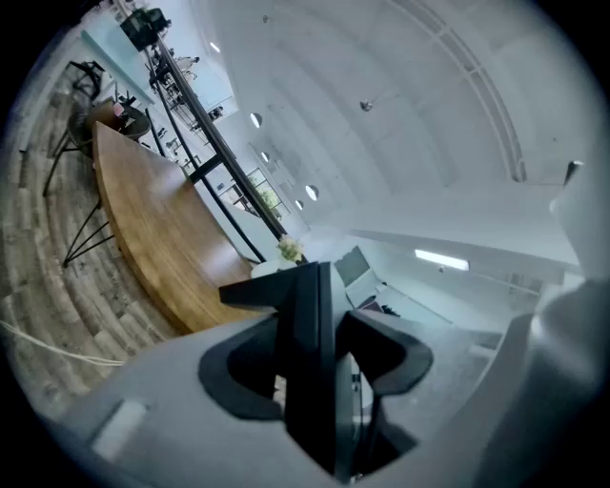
**Which is closer to where the photo was taken from, the point at x=394, y=233 or the point at x=421, y=285?**
the point at x=394, y=233

**So how far away from us is the point at x=382, y=158 in this picture in feet?**
10.2 feet

**The point at x=386, y=303 and the point at x=348, y=268: how much farther off is the second one in feet?**
2.6 feet

**How far back from the lens is the point at x=337, y=254 in feet?**
14.2 feet

**If I'm looking through this camera, how far away is the point at x=392, y=281 in feet?**
13.1 feet

**For the log: distance between the point at x=421, y=285 and the point at x=348, y=268 in feet?**
7.1 feet

**The point at x=382, y=158 to the point at x=386, y=303, how far in feet?**
12.9 feet

